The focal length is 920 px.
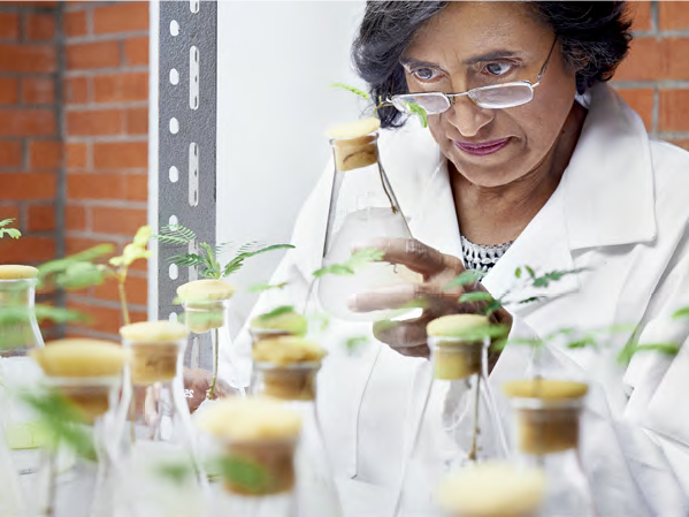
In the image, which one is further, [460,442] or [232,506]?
[460,442]

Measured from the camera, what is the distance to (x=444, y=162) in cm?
170

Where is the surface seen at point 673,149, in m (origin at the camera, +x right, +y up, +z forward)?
(0.54, 0.18, 1.54)

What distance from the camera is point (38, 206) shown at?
2855 mm

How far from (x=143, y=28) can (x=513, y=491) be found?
2398mm

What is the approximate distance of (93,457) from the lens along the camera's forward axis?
51 cm

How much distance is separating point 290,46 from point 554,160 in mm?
551

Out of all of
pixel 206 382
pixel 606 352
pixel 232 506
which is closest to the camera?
pixel 232 506

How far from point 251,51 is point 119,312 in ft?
3.80

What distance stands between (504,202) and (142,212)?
1.31 m

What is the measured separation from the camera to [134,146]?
8.68 feet

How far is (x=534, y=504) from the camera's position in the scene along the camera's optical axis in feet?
1.27

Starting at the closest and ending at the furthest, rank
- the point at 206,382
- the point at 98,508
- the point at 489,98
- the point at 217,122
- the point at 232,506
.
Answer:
the point at 232,506 → the point at 98,508 → the point at 206,382 → the point at 489,98 → the point at 217,122

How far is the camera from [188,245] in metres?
1.52

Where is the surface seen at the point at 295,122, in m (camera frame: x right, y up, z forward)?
(-0.10, 0.27, 1.82)

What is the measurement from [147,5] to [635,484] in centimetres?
203

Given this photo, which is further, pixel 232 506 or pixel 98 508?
pixel 98 508

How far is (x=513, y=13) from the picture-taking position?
139 cm

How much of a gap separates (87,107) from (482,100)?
175 cm

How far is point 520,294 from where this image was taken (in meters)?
1.42

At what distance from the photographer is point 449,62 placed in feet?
4.60

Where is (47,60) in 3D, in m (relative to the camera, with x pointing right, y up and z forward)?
(-0.92, 0.61, 2.83)

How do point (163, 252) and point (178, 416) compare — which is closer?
point (178, 416)
